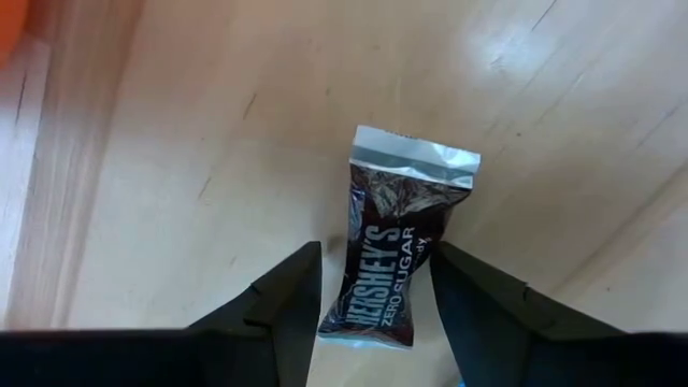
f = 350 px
Relative to the camera, the surface at (629, 315) sits at a depth of 0.103 m.
Measured point to point, the surface at (24, 181) and the surface at (626, 20) are 0.172 m apart.
The 3D distance between the surface at (622, 313) and the surface at (128, 347) comes to 0.126 m.
From the camera's viewpoint, the farther of the surface at (626, 20) and the surface at (128, 347) is the surface at (626, 20).
The camera is separated from the surface at (24, 181) by 0.112 m.
The distance from the camera to the surface at (507, 98) comes out to 0.083 m.
The Euclidean distance from the surface at (613, 195) to the surface at (629, 315) measures 0.041 m.
The distance from the camera to the surface at (613, 195) comes out to 0.089 m.
